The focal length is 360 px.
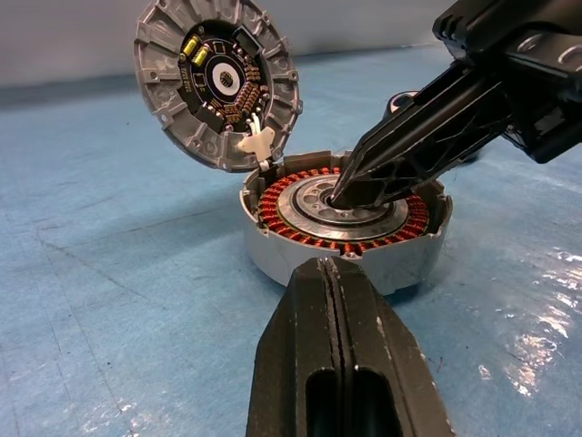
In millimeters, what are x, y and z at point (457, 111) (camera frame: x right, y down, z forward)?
(60, -40, 130)

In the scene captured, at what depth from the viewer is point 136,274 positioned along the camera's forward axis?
0.17m

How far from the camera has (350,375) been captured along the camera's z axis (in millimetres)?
62

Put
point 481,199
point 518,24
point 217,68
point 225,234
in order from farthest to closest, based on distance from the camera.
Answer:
point 481,199
point 225,234
point 217,68
point 518,24

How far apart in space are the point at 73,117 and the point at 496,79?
390mm

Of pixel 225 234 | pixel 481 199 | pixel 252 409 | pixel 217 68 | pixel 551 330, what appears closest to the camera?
pixel 252 409

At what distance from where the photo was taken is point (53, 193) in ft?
0.76

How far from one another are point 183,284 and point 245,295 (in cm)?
2.9

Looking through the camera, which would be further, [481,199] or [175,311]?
[481,199]

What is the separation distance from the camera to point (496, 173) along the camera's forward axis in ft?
0.84

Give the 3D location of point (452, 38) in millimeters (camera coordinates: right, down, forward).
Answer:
(58, -67, 130)

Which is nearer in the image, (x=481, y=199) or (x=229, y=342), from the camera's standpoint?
(x=229, y=342)

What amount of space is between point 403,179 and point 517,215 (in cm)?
11.0

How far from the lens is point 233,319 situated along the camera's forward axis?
5.66 inches

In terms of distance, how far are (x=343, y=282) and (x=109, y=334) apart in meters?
0.10

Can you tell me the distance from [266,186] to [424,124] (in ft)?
0.27

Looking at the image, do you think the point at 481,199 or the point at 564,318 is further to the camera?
the point at 481,199

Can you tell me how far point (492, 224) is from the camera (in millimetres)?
204

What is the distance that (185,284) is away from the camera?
6.34 inches

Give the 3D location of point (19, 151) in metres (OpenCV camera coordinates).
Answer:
(-0.227, -0.058, 0.295)

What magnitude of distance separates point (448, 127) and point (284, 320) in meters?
0.10

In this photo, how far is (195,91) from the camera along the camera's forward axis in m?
0.16

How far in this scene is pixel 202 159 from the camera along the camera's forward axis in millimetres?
158
